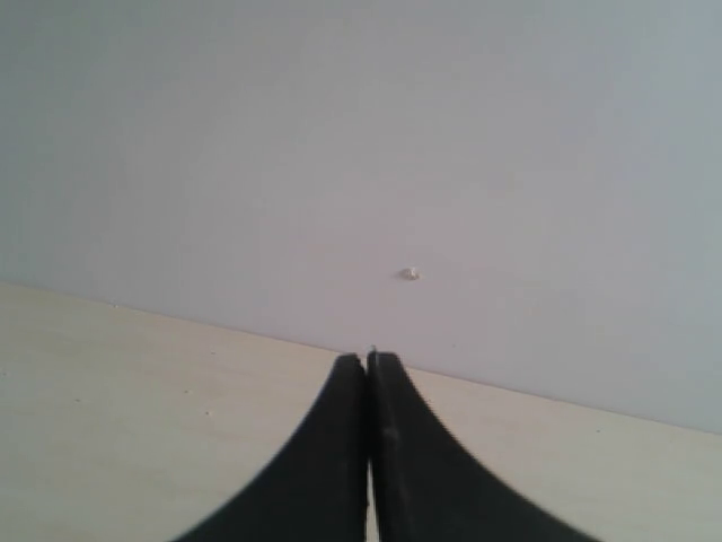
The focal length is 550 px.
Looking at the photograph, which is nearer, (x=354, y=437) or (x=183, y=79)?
(x=354, y=437)

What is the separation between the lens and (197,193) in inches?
24.31

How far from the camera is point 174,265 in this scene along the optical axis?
64.9 cm

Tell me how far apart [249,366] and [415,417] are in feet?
1.799

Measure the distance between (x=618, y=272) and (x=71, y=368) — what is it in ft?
1.929

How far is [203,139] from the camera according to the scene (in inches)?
23.47

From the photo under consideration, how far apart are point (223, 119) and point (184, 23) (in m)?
0.098

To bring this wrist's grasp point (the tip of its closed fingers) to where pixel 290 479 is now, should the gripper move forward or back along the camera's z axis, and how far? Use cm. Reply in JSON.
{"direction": "back", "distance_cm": 4.7}

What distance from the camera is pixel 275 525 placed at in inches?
2.41

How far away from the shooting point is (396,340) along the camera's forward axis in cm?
68.1

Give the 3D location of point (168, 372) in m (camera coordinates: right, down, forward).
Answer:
(-0.191, 0.126, 0.561)

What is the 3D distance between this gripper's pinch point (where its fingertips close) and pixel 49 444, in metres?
0.403

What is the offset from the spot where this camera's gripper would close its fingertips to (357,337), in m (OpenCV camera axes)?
(-0.004, 0.080, 0.560)

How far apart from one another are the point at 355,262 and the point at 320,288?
0.175 feet

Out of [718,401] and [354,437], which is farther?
[718,401]

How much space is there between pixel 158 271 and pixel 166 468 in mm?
275

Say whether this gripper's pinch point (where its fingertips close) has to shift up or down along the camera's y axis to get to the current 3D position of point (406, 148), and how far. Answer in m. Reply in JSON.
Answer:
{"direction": "up", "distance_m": 0.137}

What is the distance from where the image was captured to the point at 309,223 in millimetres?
628

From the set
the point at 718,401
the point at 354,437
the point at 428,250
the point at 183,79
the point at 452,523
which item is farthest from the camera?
the point at 718,401

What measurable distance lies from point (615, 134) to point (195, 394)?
50.3 centimetres

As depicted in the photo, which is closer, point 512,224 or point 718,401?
point 512,224

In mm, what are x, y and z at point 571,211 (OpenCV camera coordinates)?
(236, -38, 621)

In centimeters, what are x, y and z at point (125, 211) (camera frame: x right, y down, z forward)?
(-26.1, -3.8, 62.6)

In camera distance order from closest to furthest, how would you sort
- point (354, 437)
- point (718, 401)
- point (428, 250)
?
point (354, 437), point (428, 250), point (718, 401)

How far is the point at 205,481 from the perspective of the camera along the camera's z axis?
1.401 feet

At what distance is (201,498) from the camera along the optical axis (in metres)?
0.410

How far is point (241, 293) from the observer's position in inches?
25.98
